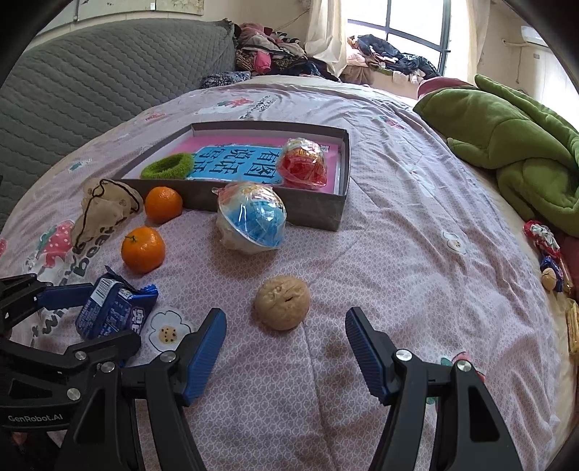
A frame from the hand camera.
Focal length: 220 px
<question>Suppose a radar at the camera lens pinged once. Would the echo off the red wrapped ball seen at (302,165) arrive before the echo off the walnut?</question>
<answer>no</answer>
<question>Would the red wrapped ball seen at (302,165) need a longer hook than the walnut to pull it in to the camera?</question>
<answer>yes</answer>
